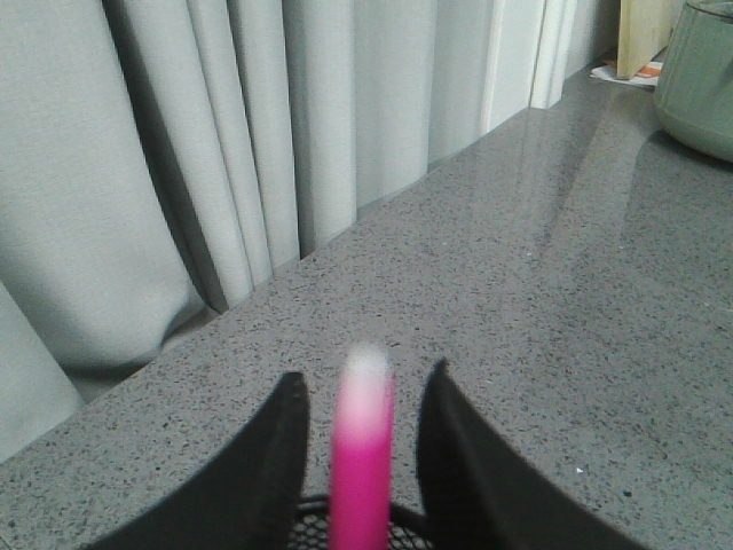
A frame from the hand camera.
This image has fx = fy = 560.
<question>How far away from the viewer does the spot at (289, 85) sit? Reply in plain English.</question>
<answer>Roughly 38.9 cm.</answer>
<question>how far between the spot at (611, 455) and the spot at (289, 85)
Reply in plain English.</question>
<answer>Just about 29.5 cm.</answer>
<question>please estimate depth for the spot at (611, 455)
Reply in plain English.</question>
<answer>Looks like 26.9 cm.</answer>
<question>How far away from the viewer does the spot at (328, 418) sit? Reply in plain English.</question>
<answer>Close to 29.3 cm.</answer>
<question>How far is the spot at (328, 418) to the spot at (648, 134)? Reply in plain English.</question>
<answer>They're about 47.5 cm apart.</answer>
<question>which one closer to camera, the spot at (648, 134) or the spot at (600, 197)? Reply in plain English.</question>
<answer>Looks like the spot at (600, 197).</answer>
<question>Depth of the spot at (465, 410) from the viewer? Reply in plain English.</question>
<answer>Around 9.5 cm.</answer>
